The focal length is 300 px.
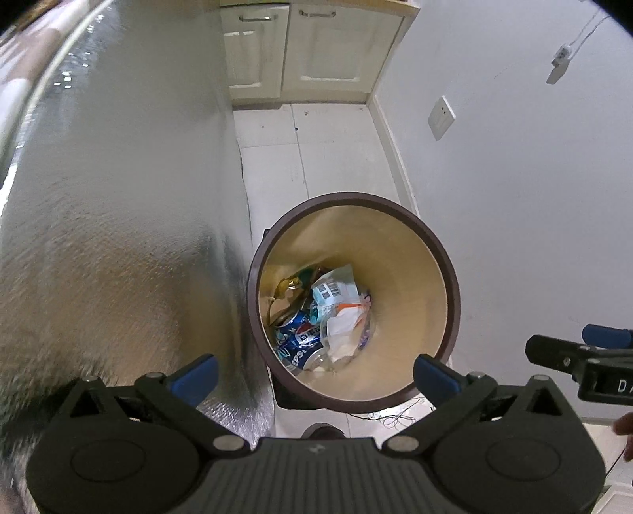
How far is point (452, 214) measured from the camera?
27.55 inches

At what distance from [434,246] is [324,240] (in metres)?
0.162

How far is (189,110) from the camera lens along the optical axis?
26.3cm

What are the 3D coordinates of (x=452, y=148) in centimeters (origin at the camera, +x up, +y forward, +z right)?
(35.7, 63.7, 34.7)

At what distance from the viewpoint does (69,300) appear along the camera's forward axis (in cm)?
8.1

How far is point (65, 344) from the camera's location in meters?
0.074

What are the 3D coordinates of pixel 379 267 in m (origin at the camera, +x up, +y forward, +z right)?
(0.035, 0.468, 0.102)

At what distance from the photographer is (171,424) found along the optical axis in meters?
0.067

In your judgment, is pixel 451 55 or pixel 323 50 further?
pixel 323 50

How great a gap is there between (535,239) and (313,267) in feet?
1.433

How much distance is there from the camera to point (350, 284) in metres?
0.508

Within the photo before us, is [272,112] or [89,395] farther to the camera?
[272,112]

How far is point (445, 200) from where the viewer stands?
2.366ft

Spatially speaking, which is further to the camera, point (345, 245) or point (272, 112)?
point (272, 112)

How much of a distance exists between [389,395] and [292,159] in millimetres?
831

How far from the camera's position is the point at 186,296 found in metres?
0.225

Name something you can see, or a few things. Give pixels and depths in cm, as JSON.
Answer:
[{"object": "socket", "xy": [441, 118], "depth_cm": 63.9}, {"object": "white wall", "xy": [534, 198], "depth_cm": 43.0}, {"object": "crushed blue Pepsi can", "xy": [298, 344], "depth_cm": 50.2}]

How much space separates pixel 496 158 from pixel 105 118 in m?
0.664
